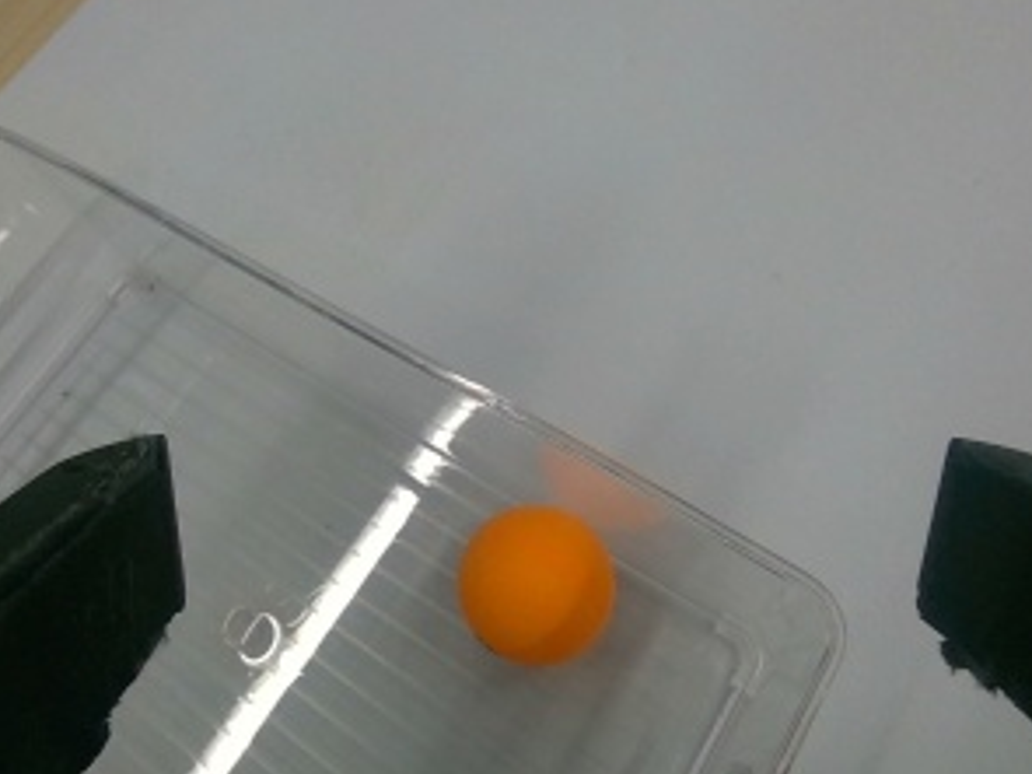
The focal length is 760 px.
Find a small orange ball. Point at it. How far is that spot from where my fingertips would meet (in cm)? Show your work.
Where the fingertips would meet: at (551, 456), depth: about 11.2 cm
Small orange ball: at (536, 579), depth: about 17.8 cm
Ahead = object depth - fingertip depth = 17.8 - 11.2 = 6.6 cm
Right of the fingertips: about 0.3 cm
Down from the fingertips: about 3.3 cm
Total distance = sqrt(ahead^2 + right^2 + down^2) = sqrt(6.6^2 + 0.3^2 + 3.3^2) = 7.4 cm
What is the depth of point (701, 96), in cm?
26.9
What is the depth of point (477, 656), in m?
0.213
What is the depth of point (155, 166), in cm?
30.0
